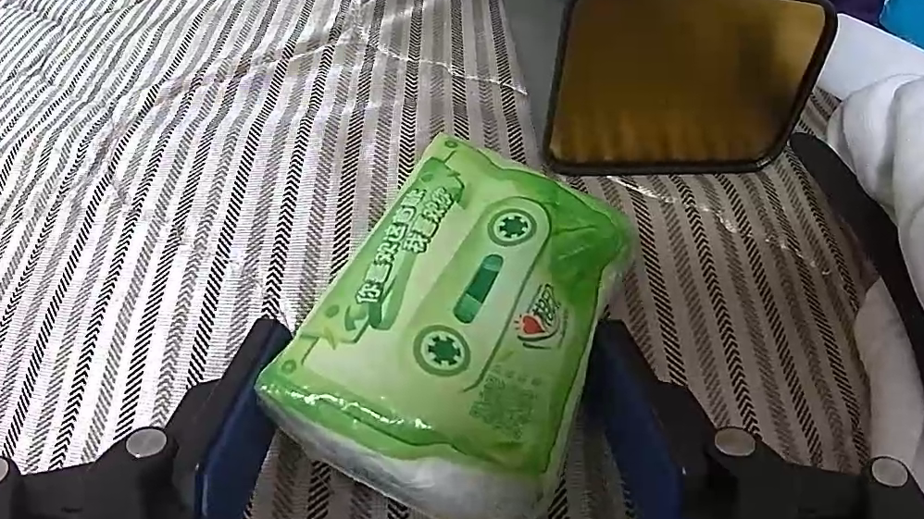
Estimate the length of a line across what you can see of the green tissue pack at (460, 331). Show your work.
Actual span ≈ 4.9 cm
Edge pixels: (341, 272), (579, 391)
Span in pixels = √((579 - 341)² + (391 - 272)²) = 266 px
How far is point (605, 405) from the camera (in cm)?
9.8
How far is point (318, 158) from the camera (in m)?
0.17
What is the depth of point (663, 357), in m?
0.12
